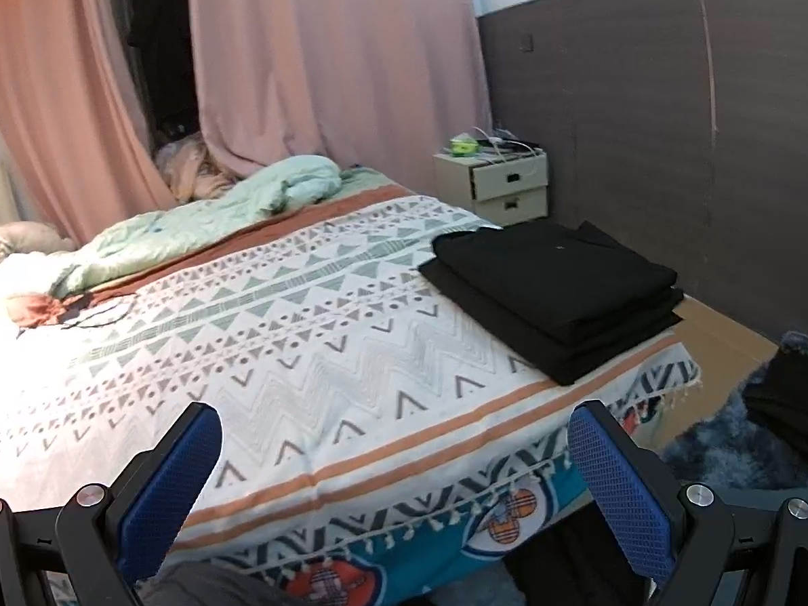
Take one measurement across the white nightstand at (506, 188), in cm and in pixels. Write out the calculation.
Real span ≈ 53.9 cm
Endpoints: (437, 189), (547, 188)
Span in pixels = sqrt((547 - 437)^2 + (189 - 188)^2) = 110 px
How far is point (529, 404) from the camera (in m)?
0.488
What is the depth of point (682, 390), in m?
0.555
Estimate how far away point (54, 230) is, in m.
1.513
